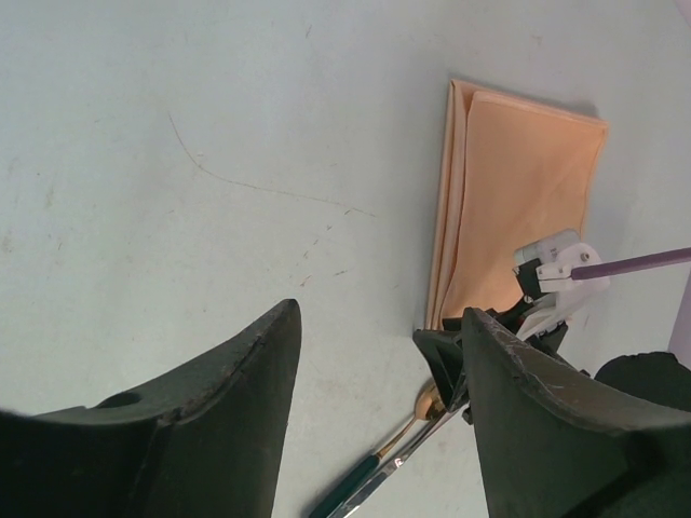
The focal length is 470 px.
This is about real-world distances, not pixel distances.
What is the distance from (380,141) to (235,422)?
30.3 centimetres

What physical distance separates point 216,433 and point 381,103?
319 millimetres

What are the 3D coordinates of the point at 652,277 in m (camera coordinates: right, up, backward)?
(0.483, -0.030, -0.687)

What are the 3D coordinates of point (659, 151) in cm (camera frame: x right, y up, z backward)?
(44.6, 15.3, -62.0)

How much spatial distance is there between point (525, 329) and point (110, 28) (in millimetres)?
301

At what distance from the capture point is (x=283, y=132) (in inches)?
12.50

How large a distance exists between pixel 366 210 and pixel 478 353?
0.845 ft

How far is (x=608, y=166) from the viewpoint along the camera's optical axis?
0.553 meters

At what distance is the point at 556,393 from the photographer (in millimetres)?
75

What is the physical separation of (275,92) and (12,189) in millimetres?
156

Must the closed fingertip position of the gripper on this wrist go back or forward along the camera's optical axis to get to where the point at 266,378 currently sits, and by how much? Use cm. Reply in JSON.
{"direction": "back", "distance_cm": 4.0}

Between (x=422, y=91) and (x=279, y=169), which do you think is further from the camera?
(x=422, y=91)

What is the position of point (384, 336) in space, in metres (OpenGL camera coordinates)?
(0.035, -0.067, -0.403)

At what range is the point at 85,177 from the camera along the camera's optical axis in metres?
0.262

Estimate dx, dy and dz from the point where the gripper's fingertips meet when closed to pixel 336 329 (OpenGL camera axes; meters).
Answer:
(-0.018, -0.038, -0.224)

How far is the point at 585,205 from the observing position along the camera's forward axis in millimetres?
536

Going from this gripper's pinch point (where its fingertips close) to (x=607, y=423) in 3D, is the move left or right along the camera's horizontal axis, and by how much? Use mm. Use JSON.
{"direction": "right", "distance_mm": 21}

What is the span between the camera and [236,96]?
0.297 metres

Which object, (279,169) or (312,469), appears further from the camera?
(312,469)

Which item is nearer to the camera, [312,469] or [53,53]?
[53,53]

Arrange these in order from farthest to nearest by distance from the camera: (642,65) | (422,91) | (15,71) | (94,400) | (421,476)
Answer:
(642,65) > (421,476) > (422,91) > (94,400) > (15,71)

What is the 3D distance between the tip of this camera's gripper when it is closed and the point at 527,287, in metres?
0.164

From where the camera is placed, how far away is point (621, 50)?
0.521 metres

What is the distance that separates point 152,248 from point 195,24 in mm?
134

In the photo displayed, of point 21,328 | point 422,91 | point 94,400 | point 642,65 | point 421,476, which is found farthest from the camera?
point 642,65

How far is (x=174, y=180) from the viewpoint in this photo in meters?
0.287

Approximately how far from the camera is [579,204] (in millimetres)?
527
